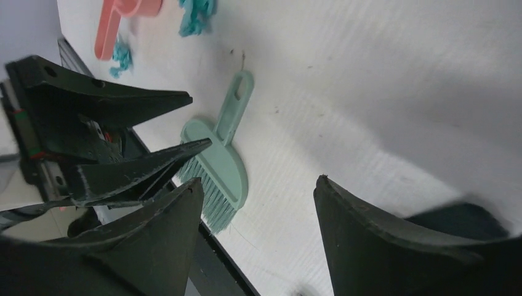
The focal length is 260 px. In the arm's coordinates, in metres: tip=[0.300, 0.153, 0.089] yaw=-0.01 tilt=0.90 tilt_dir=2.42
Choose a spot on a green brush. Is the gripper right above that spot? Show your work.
Green brush: pixel (216, 166)
Going straight down, the gripper lands at: (324, 147)
Offset right in the image ~ -0.134 m
Offset up in the image ~ -0.054 m
Image right, in the arm's axes = (cos(yaw), sin(yaw)) = (cos(-0.01), sin(-0.01)) = (1.000, -0.010)
Image up, in the arm's axes = (-sin(yaw), cos(yaw)) = (0.010, 1.000)
Move = offset right * image right + offset up * image up = -0.134 * (1.000, -0.010) + (-0.054) * (0.010, 1.000) = (-0.135, -0.053) m
Goal = tip + move = (0.300, 0.153) + (-0.135, -0.053) = (0.165, 0.100) m
Length of the move = sqrt((-0.135)**2 + (-0.053)**2) = 0.145 m
Lined up (within 0.02 m)? 0.145 >= 0.02, so no
